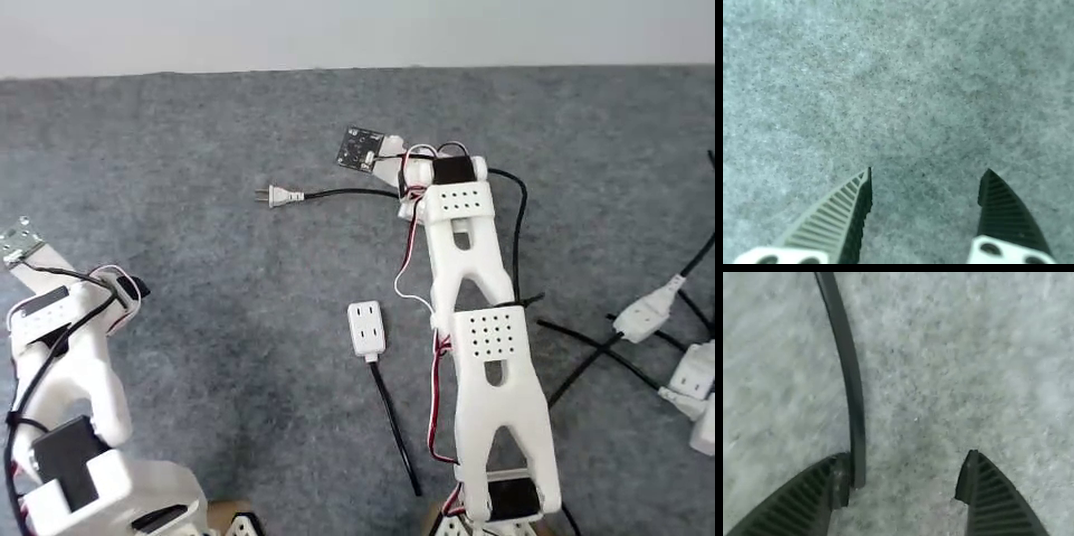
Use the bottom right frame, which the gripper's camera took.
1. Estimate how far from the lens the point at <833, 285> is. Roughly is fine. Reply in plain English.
Relative to the camera, the point at <833, 285> sits at a depth of 8cm.
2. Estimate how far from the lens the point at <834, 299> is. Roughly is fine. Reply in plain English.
Relative to the camera, the point at <834, 299> sits at a depth of 8cm.
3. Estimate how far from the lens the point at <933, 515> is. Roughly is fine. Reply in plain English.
Relative to the camera, the point at <933, 515> sits at a depth of 12cm.
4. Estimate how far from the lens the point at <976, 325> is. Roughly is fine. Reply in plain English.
Relative to the camera, the point at <976, 325> sits at a depth of 10cm.
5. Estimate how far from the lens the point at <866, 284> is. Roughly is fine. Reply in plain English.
Relative to the camera, the point at <866, 284> sits at a depth of 9cm.
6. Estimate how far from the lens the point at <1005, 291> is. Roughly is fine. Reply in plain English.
Relative to the camera, the point at <1005, 291> sits at a depth of 11cm.
